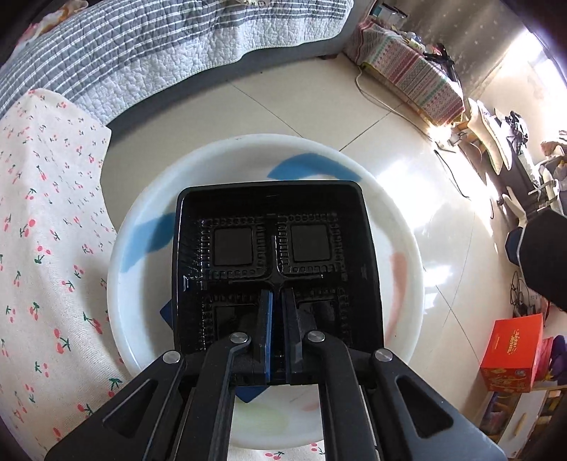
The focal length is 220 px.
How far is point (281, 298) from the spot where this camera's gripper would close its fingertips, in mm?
23

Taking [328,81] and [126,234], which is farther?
[328,81]

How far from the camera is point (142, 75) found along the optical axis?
0.267 metres

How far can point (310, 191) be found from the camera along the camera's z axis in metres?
0.125

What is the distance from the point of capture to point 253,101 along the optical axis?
0.538 metres

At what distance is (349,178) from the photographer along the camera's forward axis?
13.5cm

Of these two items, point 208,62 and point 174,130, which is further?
point 174,130

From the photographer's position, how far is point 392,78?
69.8 cm

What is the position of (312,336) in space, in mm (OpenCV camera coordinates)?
(13, 37, 76)

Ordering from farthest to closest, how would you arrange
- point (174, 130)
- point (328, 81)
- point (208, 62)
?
point (328, 81) → point (174, 130) → point (208, 62)

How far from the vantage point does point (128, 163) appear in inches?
15.73

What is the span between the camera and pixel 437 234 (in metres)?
0.588

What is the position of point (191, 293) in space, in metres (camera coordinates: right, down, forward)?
(-0.047, 0.030, 0.112)

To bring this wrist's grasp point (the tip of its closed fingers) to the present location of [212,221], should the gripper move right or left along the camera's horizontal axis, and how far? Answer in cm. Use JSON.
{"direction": "left", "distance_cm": 4.0}

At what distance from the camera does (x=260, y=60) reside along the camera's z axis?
500mm

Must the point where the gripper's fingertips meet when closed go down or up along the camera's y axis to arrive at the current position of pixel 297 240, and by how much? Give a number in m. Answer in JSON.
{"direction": "up", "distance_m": 0.034}

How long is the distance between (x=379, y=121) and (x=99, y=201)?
869mm

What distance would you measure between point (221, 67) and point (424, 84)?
0.861m

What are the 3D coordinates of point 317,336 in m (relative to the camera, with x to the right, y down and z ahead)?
(0.015, 0.037, 0.076)

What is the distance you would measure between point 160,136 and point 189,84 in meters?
0.154

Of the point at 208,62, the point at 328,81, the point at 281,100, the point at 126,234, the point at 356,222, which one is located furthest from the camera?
the point at 328,81

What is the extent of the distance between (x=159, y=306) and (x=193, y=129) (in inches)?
19.42

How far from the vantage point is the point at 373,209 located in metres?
0.138

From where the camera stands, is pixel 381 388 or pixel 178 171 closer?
pixel 381 388

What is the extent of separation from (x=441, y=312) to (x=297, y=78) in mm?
932

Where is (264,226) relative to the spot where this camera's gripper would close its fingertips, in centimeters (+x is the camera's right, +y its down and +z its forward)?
(-0.7, -4.3, 0.0)

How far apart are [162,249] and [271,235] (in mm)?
67
